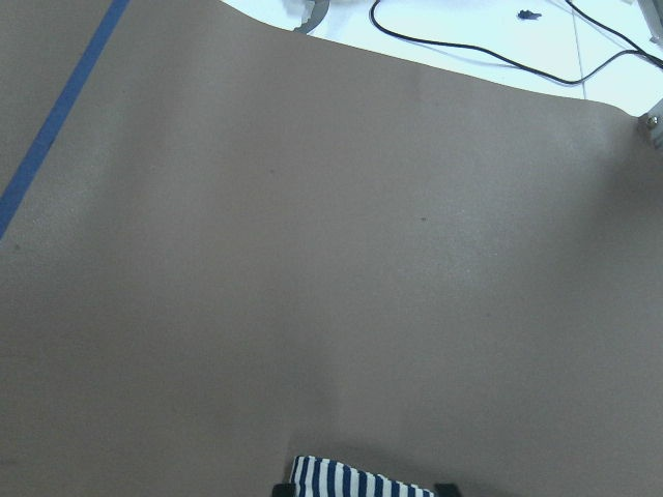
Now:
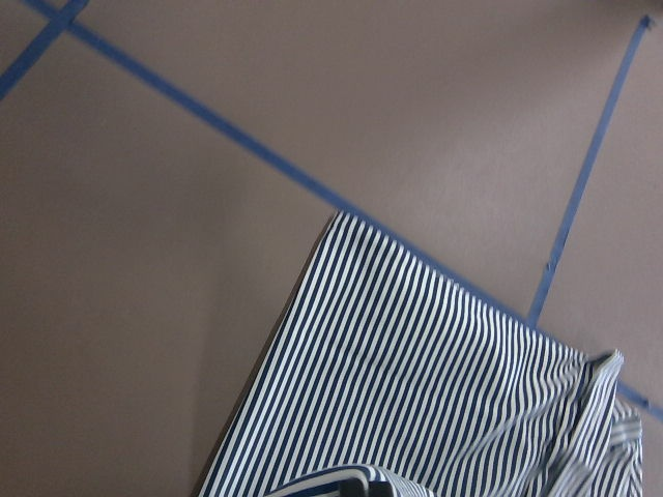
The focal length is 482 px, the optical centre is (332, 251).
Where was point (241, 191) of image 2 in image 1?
out of view
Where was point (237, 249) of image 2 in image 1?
out of view
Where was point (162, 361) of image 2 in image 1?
out of view
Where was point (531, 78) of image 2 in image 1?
[611, 410]
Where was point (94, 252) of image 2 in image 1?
out of view
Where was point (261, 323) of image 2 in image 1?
out of view
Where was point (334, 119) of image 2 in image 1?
out of view
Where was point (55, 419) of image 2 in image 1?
out of view
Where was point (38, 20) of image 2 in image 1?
out of view
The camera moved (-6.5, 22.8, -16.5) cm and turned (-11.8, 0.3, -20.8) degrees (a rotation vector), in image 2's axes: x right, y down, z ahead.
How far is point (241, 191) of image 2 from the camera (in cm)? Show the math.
Same point in image 1: out of view, so can't triangulate
Depth by eye ≈ 33.4 cm
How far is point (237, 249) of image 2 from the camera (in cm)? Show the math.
Same point in image 1: out of view, so can't triangulate
Depth by eye ≈ 32.6 cm
